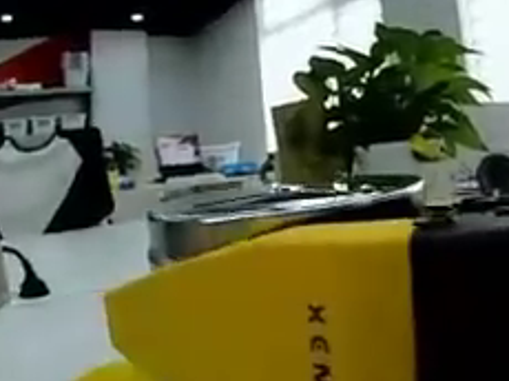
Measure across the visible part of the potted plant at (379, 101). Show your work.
Actual span ≈ 37.4 cm
Opposite edges: (297, 127), (471, 74)
Span in pixels = √((471 - 297)² + (127 - 74)²) = 182 px
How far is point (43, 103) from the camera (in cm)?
442.6
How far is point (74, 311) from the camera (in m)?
0.382
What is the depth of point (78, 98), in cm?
466.4
